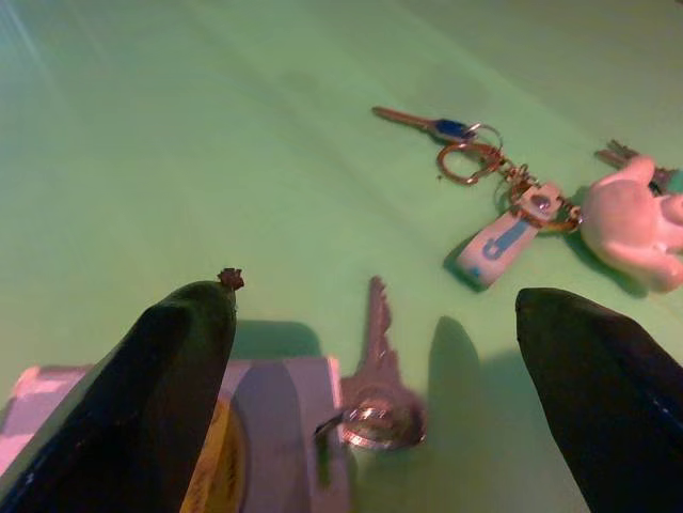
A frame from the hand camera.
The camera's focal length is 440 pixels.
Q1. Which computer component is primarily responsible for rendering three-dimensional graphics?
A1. The graphics processing unit (GPU).

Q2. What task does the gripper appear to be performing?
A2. The gripper appears to be approaching a single key in order to pick it up.

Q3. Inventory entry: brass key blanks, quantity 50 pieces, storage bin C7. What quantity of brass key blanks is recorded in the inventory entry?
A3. The recorded quantity is 50 pieces.

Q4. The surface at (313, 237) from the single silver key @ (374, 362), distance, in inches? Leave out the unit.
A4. 2.0

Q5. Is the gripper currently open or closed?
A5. It is open.

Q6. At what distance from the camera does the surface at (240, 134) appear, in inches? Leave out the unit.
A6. 7.0

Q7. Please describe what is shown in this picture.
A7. Two dark gripper fingers are positioned over a green surface holding a single key, a pale box-like object with a round yellow patch, and a bunch of keyrings with a pale plush-like or figurine charm.

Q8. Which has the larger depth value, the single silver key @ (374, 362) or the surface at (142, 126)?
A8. surface at (142, 126)

